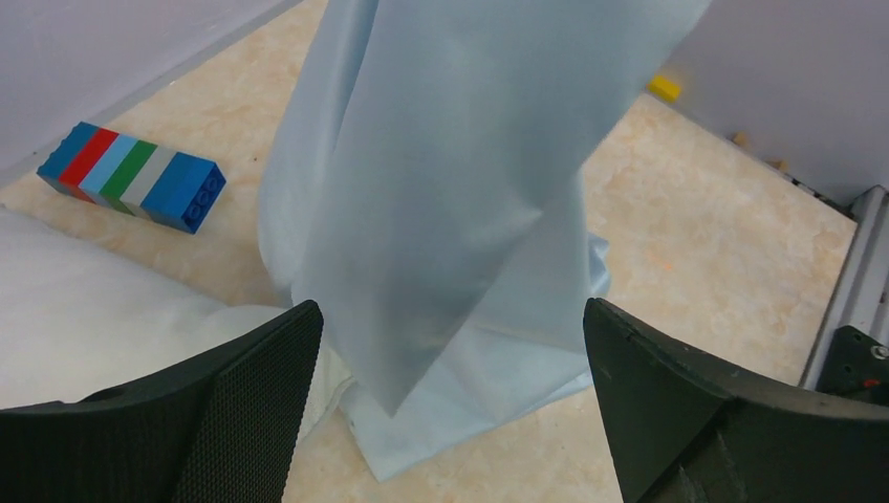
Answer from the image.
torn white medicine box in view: no
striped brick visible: yes
